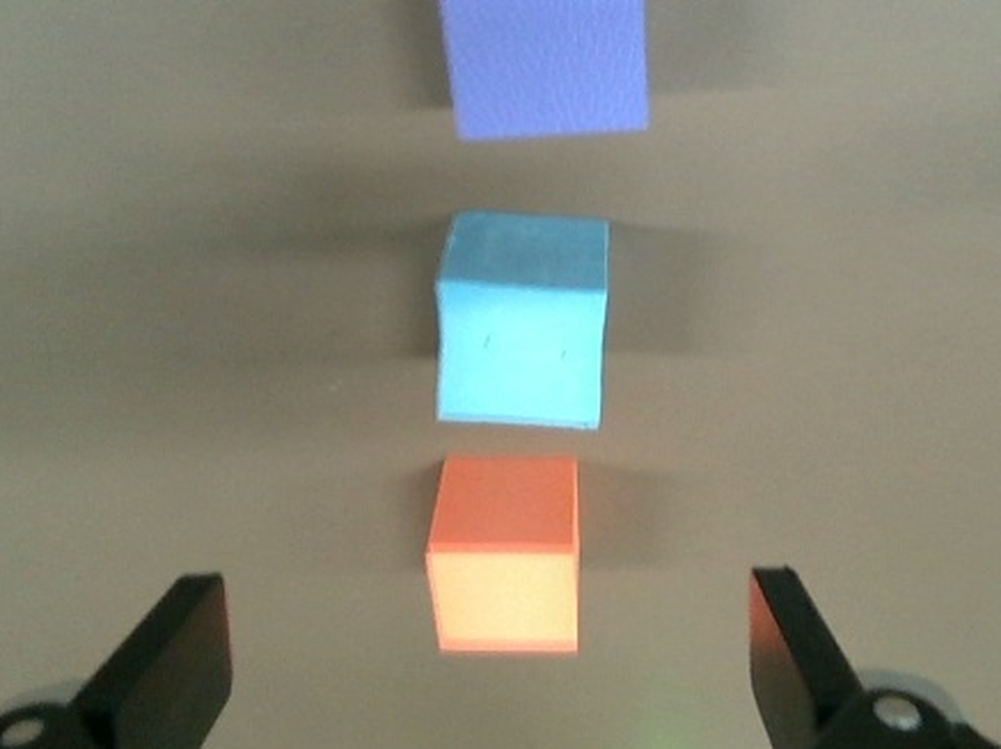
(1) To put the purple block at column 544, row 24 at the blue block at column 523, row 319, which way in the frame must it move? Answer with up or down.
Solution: Down
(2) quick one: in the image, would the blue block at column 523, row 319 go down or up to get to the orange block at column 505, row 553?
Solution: Down
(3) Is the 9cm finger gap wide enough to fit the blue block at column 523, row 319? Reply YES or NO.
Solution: YES
